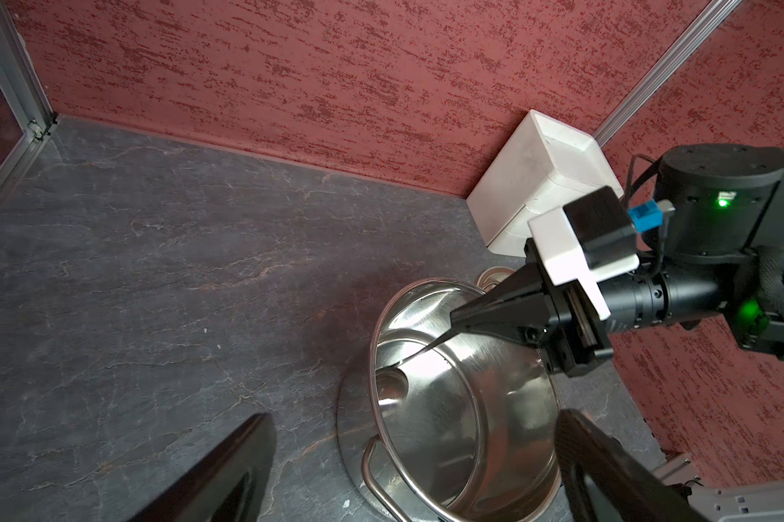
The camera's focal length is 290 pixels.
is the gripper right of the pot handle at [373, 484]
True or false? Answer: true
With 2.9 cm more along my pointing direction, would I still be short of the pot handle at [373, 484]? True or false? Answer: true
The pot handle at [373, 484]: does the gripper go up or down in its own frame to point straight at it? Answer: down
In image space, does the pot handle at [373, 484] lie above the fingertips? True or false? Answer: false
